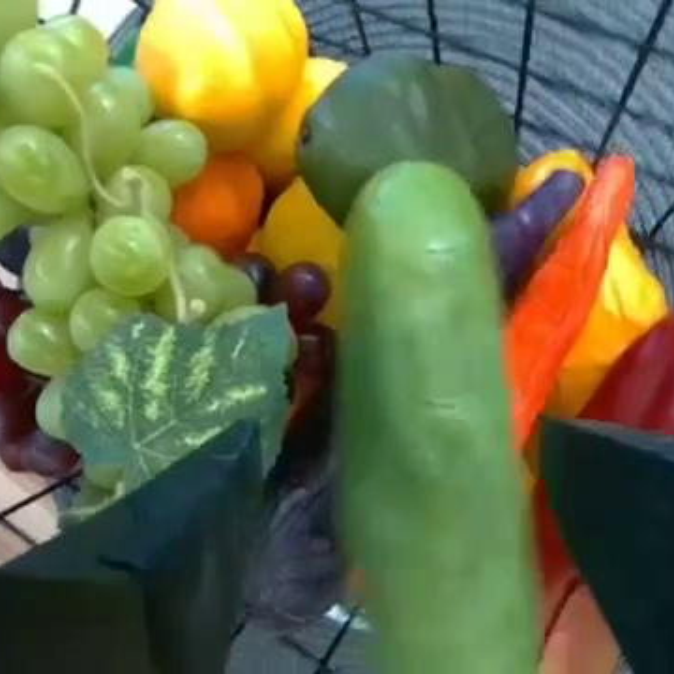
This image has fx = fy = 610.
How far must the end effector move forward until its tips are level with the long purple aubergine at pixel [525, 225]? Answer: about 7.3 centimetres
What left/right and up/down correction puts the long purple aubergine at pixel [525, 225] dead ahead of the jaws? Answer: right 3.9 centimetres / up 2.6 centimetres
